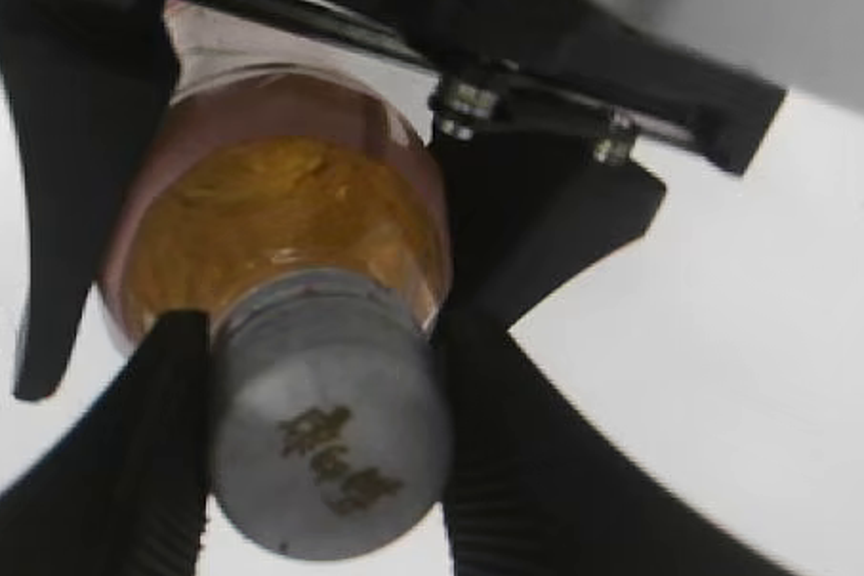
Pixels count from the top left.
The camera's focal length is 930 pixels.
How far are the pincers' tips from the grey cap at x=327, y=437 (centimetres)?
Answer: 2.2 cm
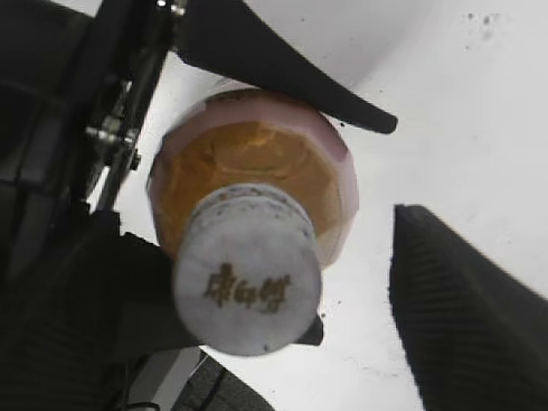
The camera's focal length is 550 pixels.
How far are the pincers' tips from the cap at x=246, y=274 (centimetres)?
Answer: 2.1 cm
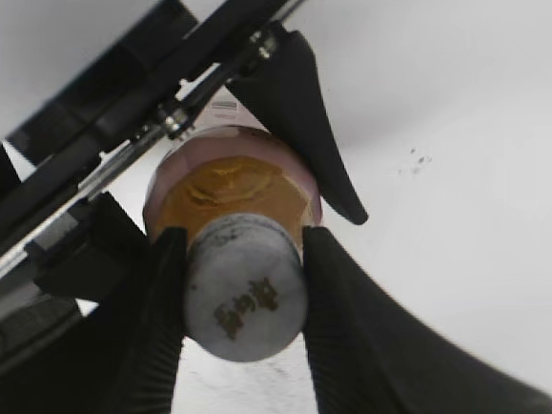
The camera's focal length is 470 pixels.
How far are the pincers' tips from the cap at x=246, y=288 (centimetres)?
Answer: 2.2 cm
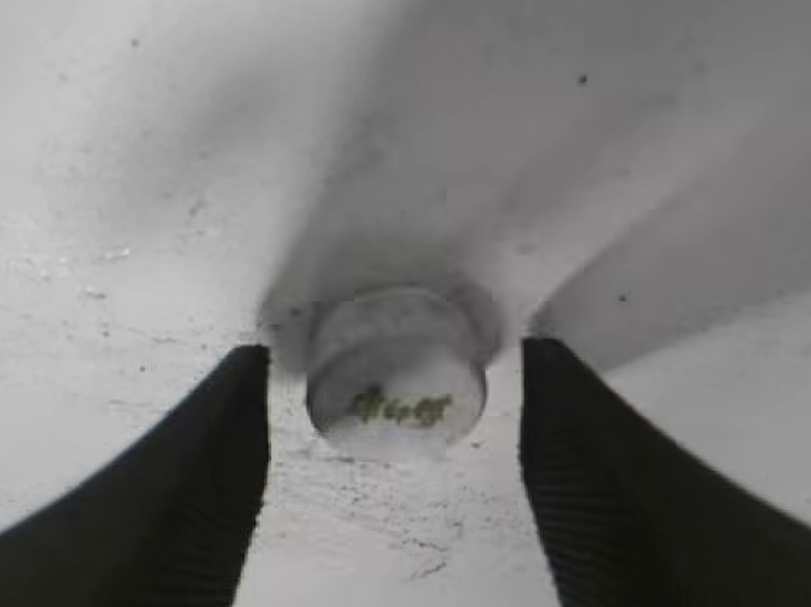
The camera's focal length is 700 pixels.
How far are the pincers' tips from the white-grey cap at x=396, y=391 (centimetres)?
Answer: 1.9 cm
